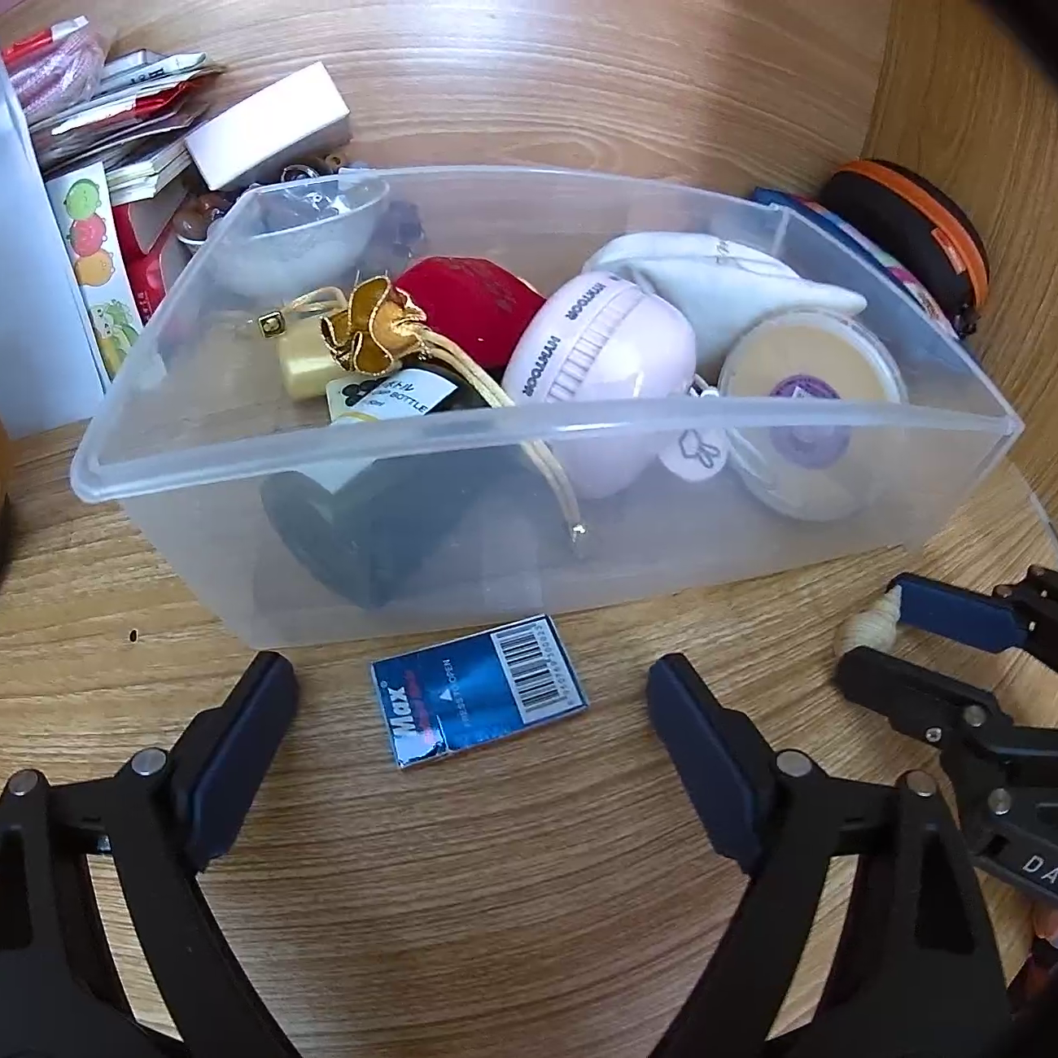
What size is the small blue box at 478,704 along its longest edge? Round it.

Around 0.05 m long.

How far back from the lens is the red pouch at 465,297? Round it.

Maybe 0.14 m.

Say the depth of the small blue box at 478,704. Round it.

Looks like 0.11 m.

